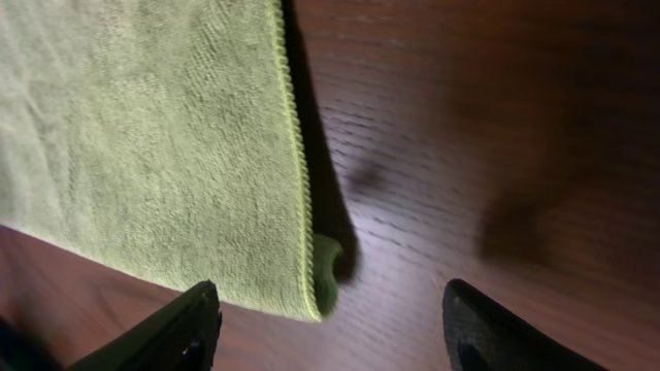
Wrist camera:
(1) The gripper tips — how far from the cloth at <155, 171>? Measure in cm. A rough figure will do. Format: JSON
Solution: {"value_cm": 11}
